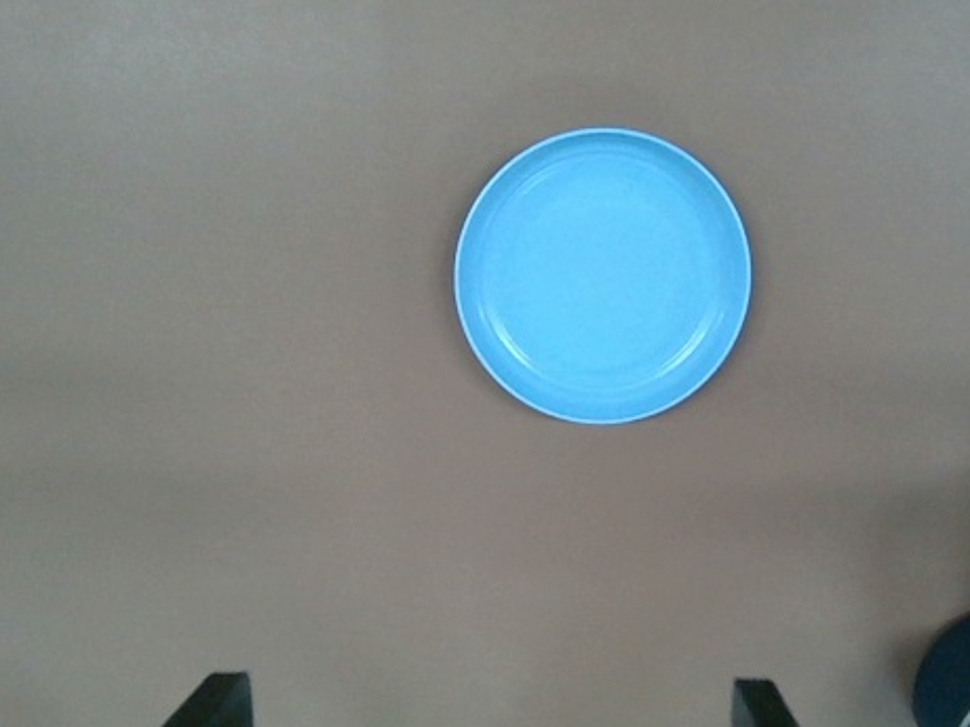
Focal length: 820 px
- How far does the flat round blue plate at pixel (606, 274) sit to either side of the jaws? Reply in plain English.
- 2.0 inches right to line up with the flat round blue plate.
- In the direction the fingers point, how far is the flat round blue plate ahead of the jaws? Tell me briefly.
- Looks like 16.0 inches.
- Is moving up or moving down in the wrist cam view what aims the gripper at the flat round blue plate? Answer in a sentence.
- Camera frame says up.
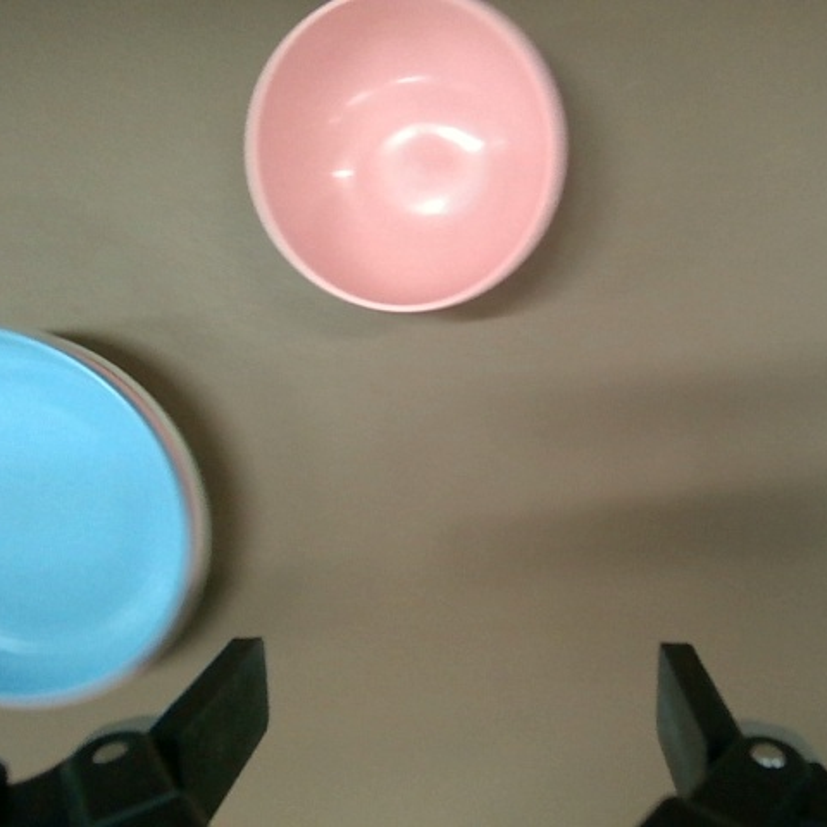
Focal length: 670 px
- How far does the blue plate at pixel (61, 519) sit to either side of the jaws? Reply in plain English.
- 9.3 inches left to line up with the blue plate at pixel (61, 519).
- In the direction the fingers point, how far is the blue plate at pixel (61, 519) ahead of the jaws? Tell me briefly.
- Looks like 8.0 inches.
